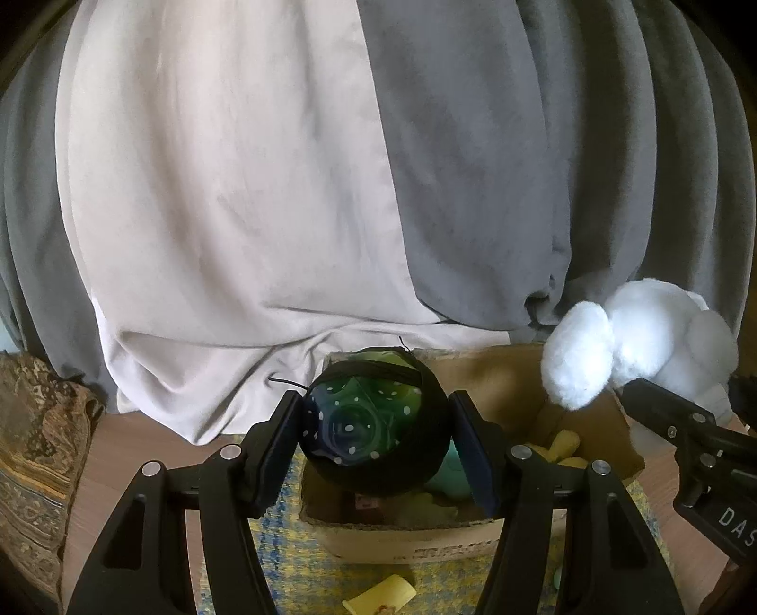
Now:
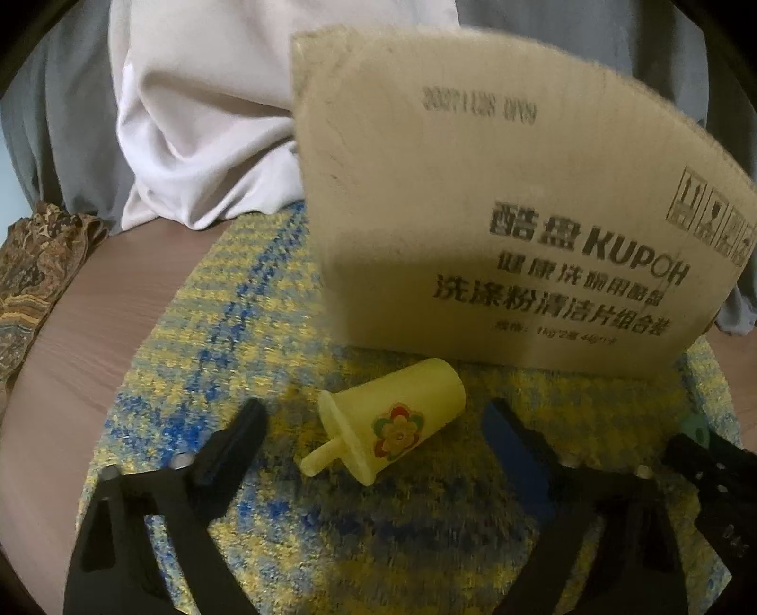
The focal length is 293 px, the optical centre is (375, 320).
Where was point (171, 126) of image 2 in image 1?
[155, 365]
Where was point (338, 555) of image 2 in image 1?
out of view
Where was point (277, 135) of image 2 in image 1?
[251, 365]
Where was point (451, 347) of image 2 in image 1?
[407, 563]
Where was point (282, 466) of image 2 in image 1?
out of view
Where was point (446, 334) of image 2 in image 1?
[403, 562]
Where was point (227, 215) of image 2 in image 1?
[224, 432]
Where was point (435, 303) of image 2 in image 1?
[394, 559]
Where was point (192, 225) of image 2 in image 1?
[195, 443]
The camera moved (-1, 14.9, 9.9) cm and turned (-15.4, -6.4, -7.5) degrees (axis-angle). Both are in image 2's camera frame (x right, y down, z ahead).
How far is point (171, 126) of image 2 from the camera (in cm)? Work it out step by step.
Match in image 1: (155, 365)
Lens distortion: too large to triangulate
Depth by eye ≈ 19.8 cm
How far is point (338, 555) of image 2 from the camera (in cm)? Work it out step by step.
Match in image 1: out of view, so can't triangulate
Depth by eye ≈ 9.1 cm
